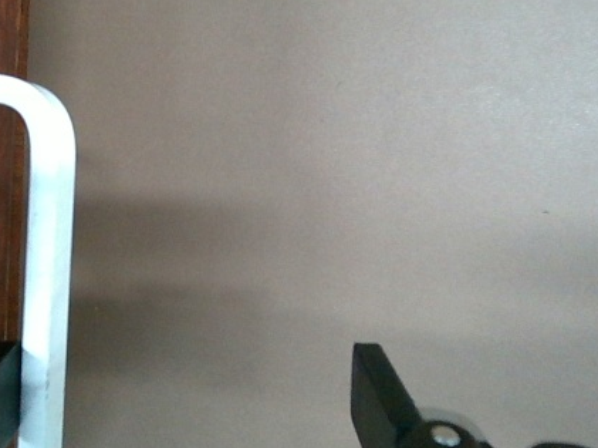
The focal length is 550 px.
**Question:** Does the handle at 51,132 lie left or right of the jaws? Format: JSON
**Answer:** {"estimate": "left"}

